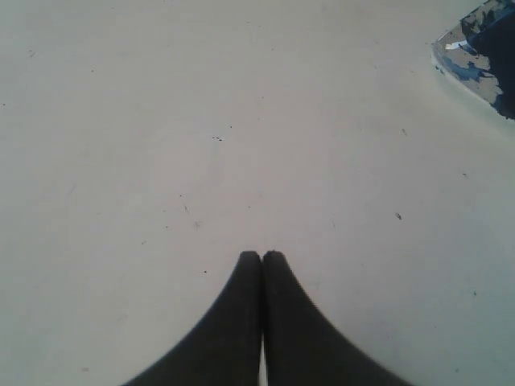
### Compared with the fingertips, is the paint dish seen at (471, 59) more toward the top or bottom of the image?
top

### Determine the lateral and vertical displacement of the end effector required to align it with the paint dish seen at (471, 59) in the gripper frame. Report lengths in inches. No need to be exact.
right: 7in and up: 2in

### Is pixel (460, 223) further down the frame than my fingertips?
no

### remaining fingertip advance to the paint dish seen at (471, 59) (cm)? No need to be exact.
23cm

